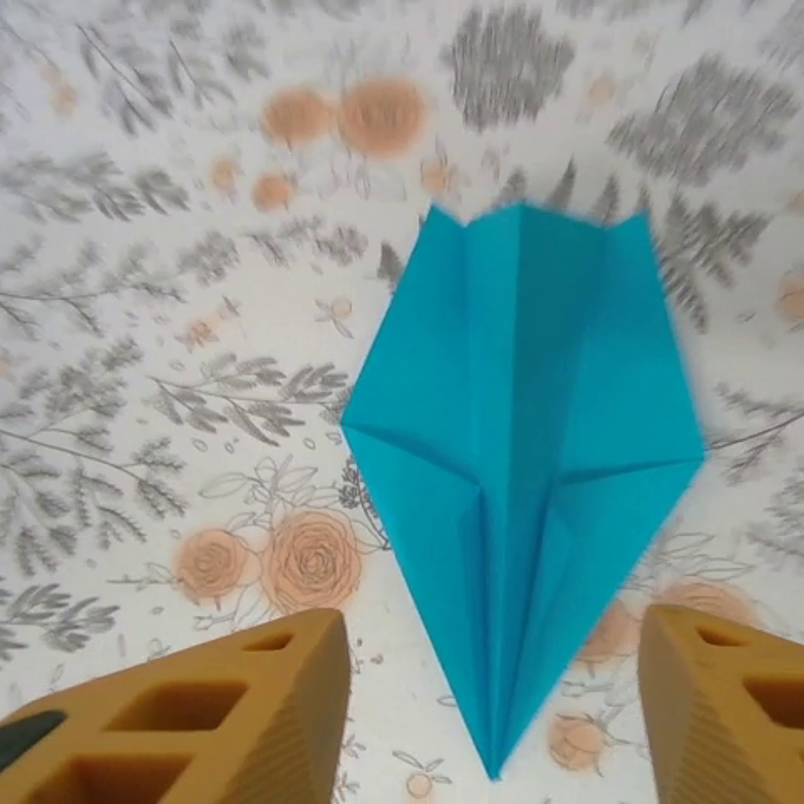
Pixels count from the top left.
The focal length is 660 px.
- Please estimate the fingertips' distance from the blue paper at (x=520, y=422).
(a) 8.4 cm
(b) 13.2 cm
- (b)
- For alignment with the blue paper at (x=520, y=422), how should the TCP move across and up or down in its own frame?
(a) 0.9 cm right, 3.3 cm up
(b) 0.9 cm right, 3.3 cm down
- (b)
